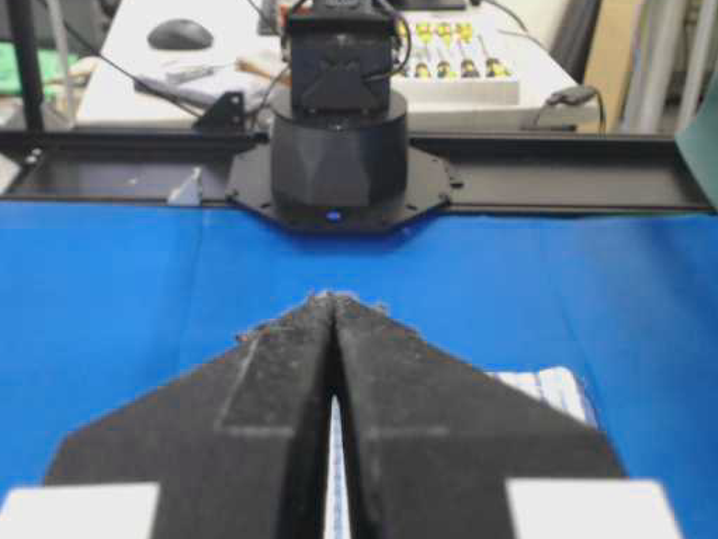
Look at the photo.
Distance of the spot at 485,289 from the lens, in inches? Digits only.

28.1

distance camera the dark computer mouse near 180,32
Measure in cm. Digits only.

127.1

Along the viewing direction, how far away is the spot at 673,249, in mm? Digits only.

778

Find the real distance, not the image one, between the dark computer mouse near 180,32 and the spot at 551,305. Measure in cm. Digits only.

78.4

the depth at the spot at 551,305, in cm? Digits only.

69.4

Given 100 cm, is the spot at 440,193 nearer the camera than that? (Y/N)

Y

